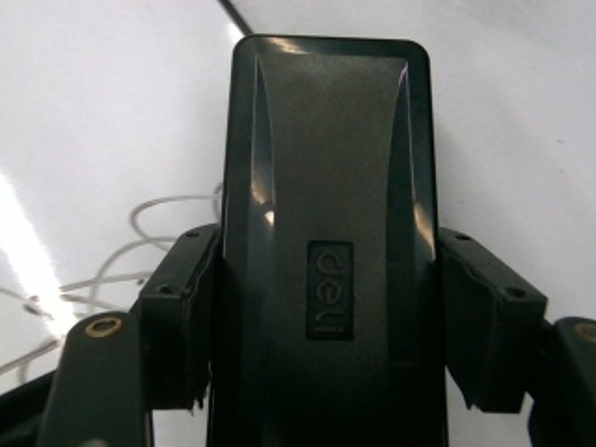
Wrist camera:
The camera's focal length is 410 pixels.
Which one is deeper in the image, the black eraser at (325, 187) or the spot at (554, 144)?
The spot at (554, 144)

What depth would a depth sensor at the camera report for the spot at (300, 205)? (in cm) A rough figure will do.
8cm

Compute the norm of the vector from the spot at (470, 380) to the black eraser at (325, 187). (in cm) A rough figure will do.
4cm

Estimate the true distance between the spot at (503, 82) and the spot at (554, 144). (in cm) A rough figure will do.
3cm

Check whether the distance from the camera to the spot at (503, 82) exceeds 11cm.
Yep

is the spot at (114, 129) behind the spot at (200, 257) depth-wise
Yep

Report the depth value at the spot at (114, 34). (in cm) A rough figure will do.
13cm

